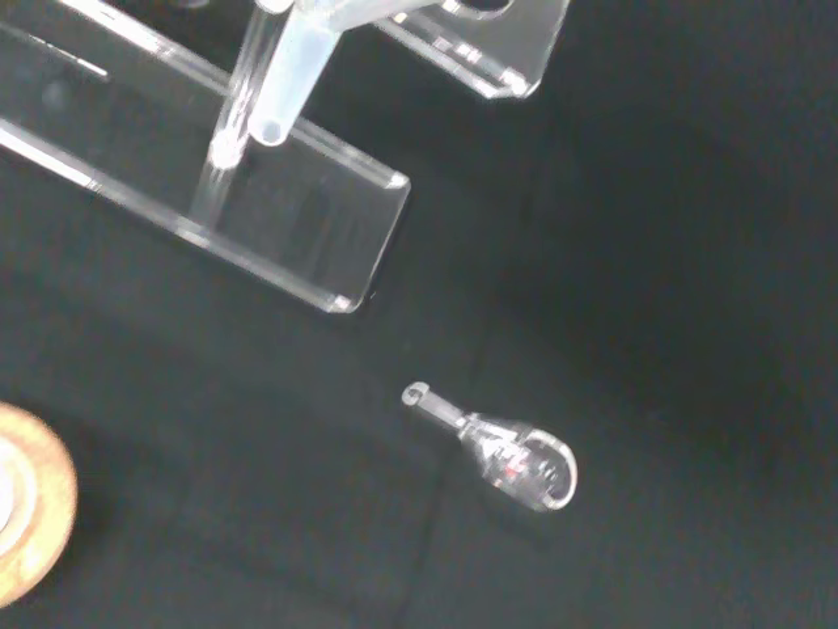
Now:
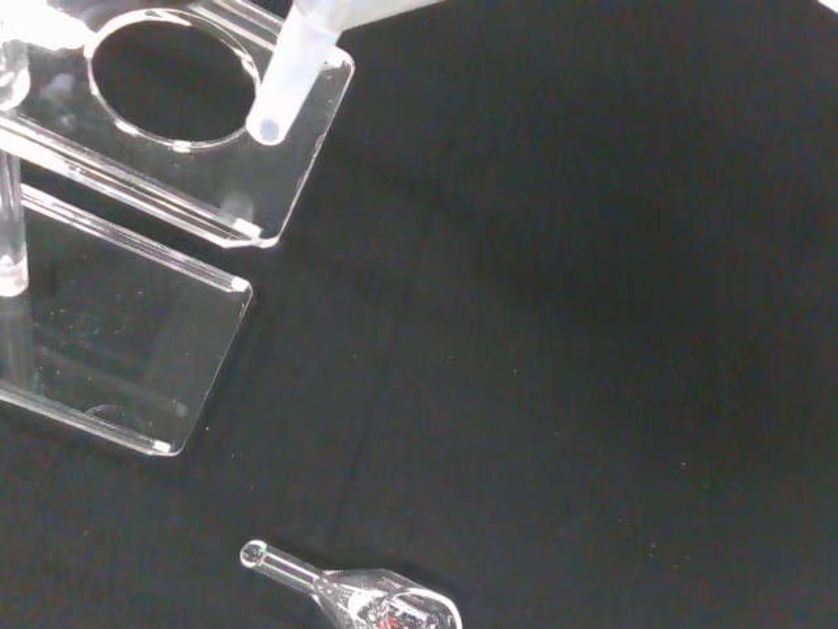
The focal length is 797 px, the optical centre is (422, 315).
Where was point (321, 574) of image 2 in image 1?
[466, 416]
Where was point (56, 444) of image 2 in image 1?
[262, 291]
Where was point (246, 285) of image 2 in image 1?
[405, 181]
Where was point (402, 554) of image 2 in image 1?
[526, 413]
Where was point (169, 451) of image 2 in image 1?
[347, 307]
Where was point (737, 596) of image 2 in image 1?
[795, 485]
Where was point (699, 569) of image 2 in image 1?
[765, 459]
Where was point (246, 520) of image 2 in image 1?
[406, 369]
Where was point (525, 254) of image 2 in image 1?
[626, 185]
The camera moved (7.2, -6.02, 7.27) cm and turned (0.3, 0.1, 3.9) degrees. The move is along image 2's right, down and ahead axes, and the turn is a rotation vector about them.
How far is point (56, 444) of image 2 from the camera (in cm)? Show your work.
In image 1: (262, 291)
Lens distortion: small
Corrected for the turn = (262, 291) rotated by (-0.3, -0.1, -3.9) degrees = (259, 306)
Shift in x = 259 - 56 = 203 px
Pixels from centre = 259 - 422 = -163 px
Depth = (focal length · move right - pixels from centre · move ahead) / shift = (797 · 7.2 - (-163) · 7.27) / 203 = (5738.4 - (-1185.01)) / 203 = 6923.41 / 203 = 34.1 cm
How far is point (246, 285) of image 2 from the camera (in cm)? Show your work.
In image 1: (405, 181)
Lens distortion: small
Corrected for the turn = (405, 181) rotated by (-0.3, -0.1, -3.9) degrees = (395, 187)
Shift in x = 395 - 246 = 149 px
Pixels from centre = 395 - 422 = -27 px
Depth = (focal length · move right - pixels from centre · move ahead) / shift = (797 · 7.2 - (-27) · 7.27) / 149 = (5738.4 - (-196.29)) / 149 = 5934.69 / 149 = 39.8 cm
